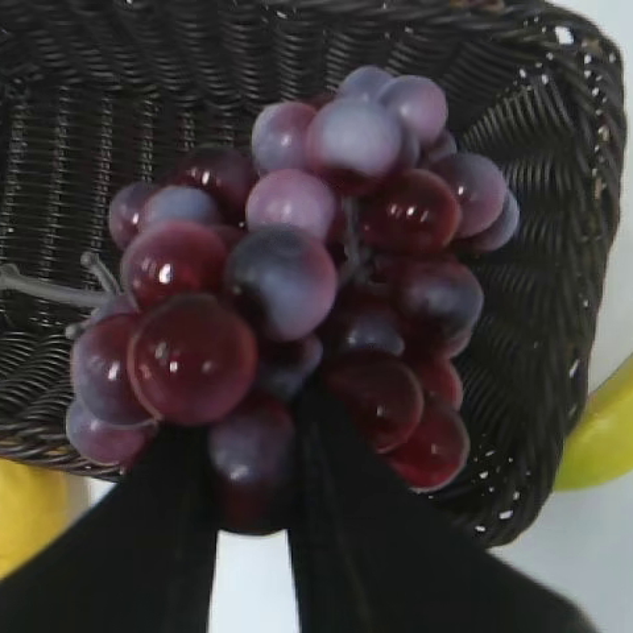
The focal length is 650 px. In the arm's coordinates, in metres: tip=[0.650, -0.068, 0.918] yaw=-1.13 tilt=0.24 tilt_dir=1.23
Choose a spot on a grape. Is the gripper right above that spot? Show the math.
Grape: pixel (285, 277)
Going straight down, the gripper lands at: (256, 428)
Error right in the image ≈ 0.006 m
Error up in the image ≈ 0.032 m
Image right, in the arm's axes = (cos(yaw), sin(yaw)) = (cos(-1.13), sin(-1.13)) = (0.427, -0.904)
Image up, in the arm's axes = (-sin(yaw), cos(yaw)) = (0.904, 0.427)
Move = error right × image right + error up × image up = 0.006 × (0.427, -0.904) + 0.032 × (0.904, 0.427) = (0.031, 0.008) m
New position = tip + move = (0.650, -0.068) + (0.031, 0.008) = (0.681, -0.060) m
Distance to move = √(0.031² + 0.008²) = 0.032 m
Lined up (within 0.02 m)? 0.032 ≥ 0.02, so no
